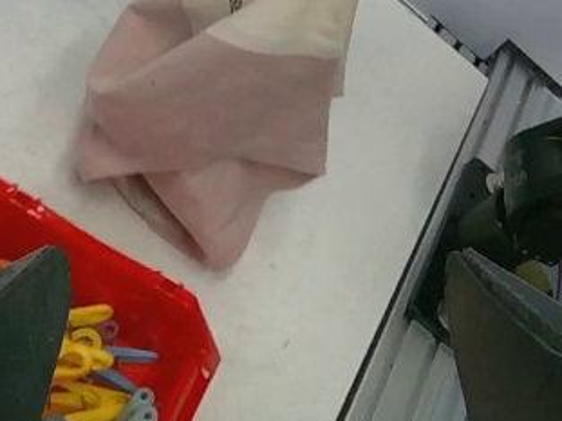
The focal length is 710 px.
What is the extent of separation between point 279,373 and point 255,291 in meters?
0.058

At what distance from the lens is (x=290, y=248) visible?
1.759 feet

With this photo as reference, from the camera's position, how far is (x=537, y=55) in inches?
31.82

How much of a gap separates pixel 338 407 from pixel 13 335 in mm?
401

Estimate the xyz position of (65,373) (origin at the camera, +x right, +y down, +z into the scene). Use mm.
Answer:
(-111, 84, 369)

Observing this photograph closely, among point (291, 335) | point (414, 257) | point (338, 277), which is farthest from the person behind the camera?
point (414, 257)

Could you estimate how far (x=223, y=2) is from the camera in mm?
368

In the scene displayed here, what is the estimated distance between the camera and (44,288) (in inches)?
5.23

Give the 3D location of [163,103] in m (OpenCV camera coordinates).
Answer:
(-0.064, -0.058, 0.388)

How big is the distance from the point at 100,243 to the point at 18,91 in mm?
167

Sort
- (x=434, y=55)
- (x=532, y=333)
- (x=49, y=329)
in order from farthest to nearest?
(x=434, y=55) → (x=49, y=329) → (x=532, y=333)

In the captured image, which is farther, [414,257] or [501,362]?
[414,257]

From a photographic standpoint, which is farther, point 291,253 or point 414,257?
point 414,257

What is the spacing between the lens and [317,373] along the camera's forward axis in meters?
0.498

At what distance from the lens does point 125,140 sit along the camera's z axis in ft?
1.396

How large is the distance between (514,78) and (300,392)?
1.578ft

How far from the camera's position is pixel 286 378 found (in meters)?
0.485

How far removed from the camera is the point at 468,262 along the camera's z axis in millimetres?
135

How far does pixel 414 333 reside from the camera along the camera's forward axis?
0.558 metres

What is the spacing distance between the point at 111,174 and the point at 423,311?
266 mm

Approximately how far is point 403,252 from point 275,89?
10.58 inches

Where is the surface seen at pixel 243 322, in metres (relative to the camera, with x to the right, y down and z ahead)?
(-0.026, 0.076, 0.488)
